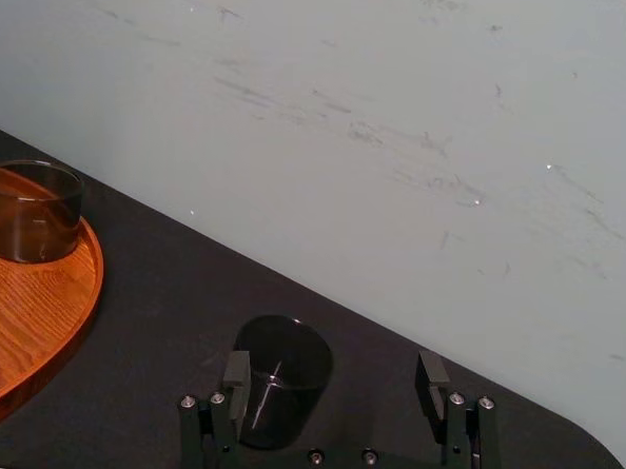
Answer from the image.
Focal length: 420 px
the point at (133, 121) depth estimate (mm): 465
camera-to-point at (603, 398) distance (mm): 404
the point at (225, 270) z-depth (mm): 427
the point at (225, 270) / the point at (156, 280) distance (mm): 72
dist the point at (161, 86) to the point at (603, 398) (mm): 554
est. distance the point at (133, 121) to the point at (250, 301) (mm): 246
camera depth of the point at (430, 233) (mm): 403
